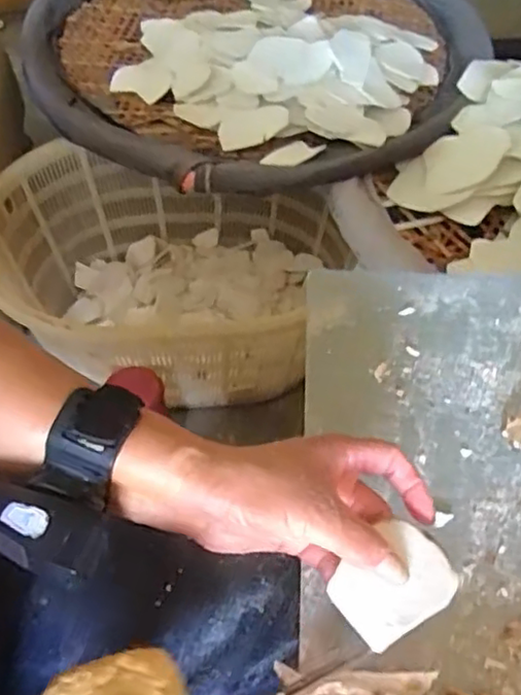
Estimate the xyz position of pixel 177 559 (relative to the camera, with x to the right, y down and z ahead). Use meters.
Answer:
(-0.054, 0.140, 0.444)

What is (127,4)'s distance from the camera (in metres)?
1.414

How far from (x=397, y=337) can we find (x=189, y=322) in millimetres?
672

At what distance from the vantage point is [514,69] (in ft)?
3.698

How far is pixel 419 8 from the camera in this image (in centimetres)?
142.9

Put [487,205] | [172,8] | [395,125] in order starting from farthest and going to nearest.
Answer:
[172,8], [395,125], [487,205]

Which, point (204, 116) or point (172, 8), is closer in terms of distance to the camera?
point (204, 116)

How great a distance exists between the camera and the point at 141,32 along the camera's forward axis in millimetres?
1348

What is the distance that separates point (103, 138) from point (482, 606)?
930 mm

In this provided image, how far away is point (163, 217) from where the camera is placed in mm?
1275

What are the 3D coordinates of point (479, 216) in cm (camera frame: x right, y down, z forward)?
(32.9, -19.6, 98.0)

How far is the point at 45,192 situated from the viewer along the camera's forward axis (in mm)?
1205

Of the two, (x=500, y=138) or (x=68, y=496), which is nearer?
(x=68, y=496)

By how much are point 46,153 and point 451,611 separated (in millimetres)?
989

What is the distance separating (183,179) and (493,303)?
0.616 meters

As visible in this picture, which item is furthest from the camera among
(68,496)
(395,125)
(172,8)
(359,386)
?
(172,8)

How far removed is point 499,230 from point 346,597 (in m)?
0.766

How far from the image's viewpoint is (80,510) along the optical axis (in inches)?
12.60

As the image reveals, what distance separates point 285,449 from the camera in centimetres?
34.7

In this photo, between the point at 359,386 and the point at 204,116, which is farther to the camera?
the point at 204,116

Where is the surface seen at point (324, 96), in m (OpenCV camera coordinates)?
(0.106, -0.414, 1.088)

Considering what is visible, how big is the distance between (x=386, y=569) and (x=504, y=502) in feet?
0.424

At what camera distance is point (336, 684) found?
35.1 centimetres
